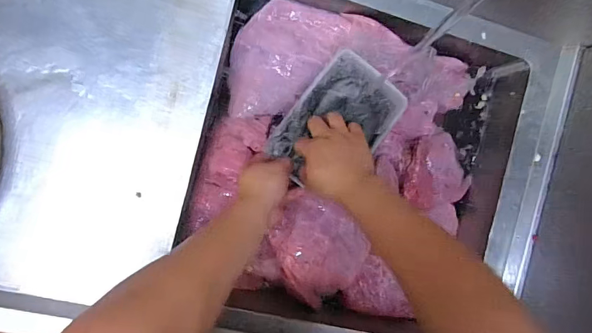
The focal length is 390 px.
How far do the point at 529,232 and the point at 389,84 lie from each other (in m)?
0.310

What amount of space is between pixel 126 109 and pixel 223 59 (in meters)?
0.171

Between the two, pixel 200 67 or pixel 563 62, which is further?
pixel 563 62

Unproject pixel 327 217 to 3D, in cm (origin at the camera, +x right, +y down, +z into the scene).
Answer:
(5.0, 8.0, 60.8)

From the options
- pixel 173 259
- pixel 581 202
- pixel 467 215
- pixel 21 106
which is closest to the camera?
pixel 173 259

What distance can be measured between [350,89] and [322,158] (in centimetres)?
15.0

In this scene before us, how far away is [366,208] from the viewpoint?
0.438 m

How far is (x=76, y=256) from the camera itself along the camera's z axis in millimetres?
505

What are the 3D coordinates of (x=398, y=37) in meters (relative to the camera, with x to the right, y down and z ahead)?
(0.151, -0.190, 0.568)

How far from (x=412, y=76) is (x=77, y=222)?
52.9 centimetres

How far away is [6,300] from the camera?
19.35 inches

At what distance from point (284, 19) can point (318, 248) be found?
35.6 cm

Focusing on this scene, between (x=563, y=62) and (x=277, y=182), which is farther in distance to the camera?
(x=563, y=62)

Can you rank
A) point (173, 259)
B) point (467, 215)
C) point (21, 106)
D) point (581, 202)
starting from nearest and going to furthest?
point (173, 259) → point (21, 106) → point (581, 202) → point (467, 215)

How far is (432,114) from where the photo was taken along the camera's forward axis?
2.156 feet

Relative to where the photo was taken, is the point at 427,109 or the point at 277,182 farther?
the point at 427,109

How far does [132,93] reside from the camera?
0.496m

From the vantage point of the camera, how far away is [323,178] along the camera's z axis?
0.480 meters

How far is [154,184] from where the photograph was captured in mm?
506

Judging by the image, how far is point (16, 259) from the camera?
489mm

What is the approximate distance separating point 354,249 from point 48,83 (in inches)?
19.23

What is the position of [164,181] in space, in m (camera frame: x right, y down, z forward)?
(-0.174, 0.019, 0.509)

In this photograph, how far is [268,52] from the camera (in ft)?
1.919
